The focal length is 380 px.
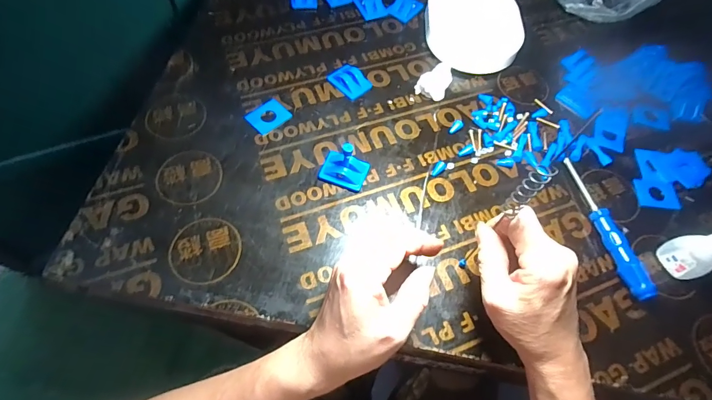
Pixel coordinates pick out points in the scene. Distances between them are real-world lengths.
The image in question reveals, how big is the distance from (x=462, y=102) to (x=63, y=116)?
1030 millimetres

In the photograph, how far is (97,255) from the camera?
331mm

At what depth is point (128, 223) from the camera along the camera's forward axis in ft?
1.137

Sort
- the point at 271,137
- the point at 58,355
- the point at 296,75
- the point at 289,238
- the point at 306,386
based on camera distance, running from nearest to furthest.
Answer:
the point at 306,386 < the point at 289,238 < the point at 271,137 < the point at 296,75 < the point at 58,355

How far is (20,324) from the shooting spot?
3.434ft

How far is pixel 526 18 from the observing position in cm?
53.1

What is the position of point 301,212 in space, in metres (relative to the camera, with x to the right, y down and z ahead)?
(-0.053, 0.012, 0.364)

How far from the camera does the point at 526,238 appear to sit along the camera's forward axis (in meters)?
0.265

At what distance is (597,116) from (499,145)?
13.4 cm

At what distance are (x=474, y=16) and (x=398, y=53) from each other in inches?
4.25

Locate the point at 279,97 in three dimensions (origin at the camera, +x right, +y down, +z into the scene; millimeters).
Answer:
(-87, -117, 431)

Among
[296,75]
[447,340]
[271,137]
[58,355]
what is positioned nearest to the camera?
[447,340]

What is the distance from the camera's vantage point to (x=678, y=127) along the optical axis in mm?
445

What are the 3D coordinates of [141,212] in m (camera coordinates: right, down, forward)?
(-0.201, 0.012, 0.353)

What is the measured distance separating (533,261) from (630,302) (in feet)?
0.517

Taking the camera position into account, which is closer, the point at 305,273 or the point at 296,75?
the point at 305,273

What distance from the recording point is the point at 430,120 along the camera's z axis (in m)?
0.429

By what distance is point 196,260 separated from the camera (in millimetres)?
337

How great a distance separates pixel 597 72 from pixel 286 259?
445 millimetres

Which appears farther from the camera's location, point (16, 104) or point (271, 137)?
point (16, 104)

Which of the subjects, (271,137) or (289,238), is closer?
(289,238)

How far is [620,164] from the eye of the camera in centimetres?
41.5

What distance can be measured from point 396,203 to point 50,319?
3.811 feet
